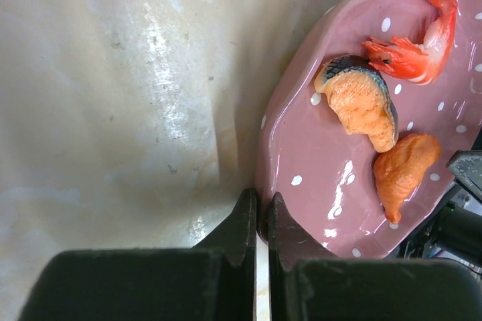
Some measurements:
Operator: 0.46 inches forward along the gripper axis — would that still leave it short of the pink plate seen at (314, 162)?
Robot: yes
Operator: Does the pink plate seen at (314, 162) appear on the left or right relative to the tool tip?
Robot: right
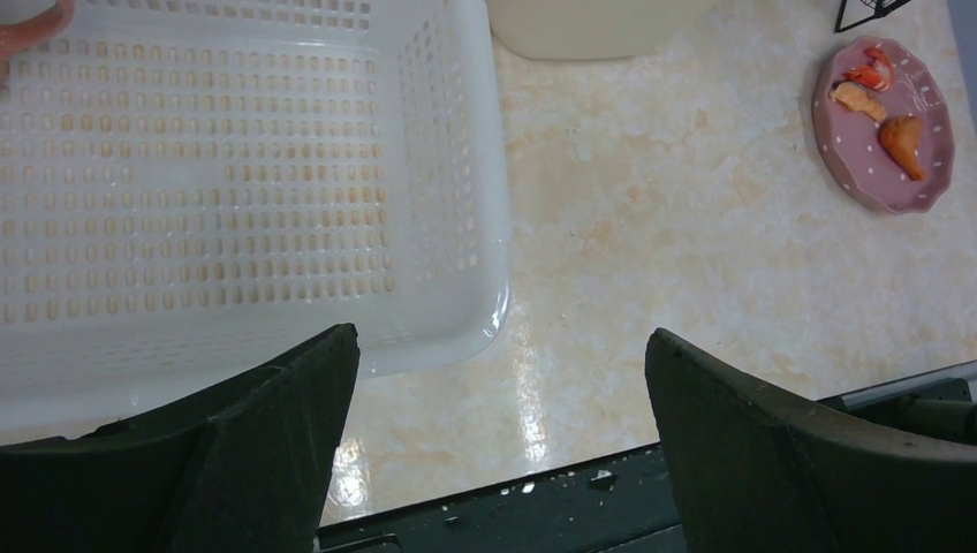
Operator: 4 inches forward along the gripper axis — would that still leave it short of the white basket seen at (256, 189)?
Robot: yes
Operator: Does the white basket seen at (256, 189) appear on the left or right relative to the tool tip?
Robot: left
